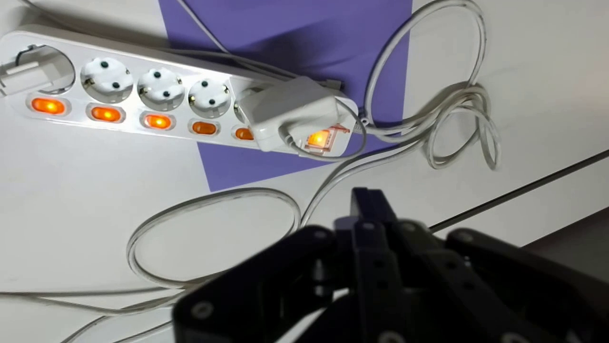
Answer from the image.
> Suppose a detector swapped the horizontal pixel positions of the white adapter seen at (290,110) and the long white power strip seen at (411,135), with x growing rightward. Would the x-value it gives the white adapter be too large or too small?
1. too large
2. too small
1.
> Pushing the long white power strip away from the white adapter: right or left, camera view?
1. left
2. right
2.
